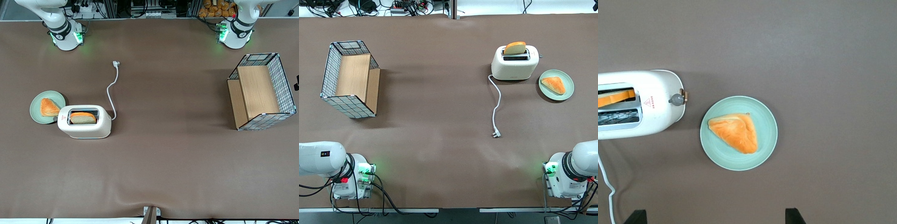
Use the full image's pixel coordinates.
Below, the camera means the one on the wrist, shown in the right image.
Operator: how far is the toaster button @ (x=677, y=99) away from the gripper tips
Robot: 34.1 cm
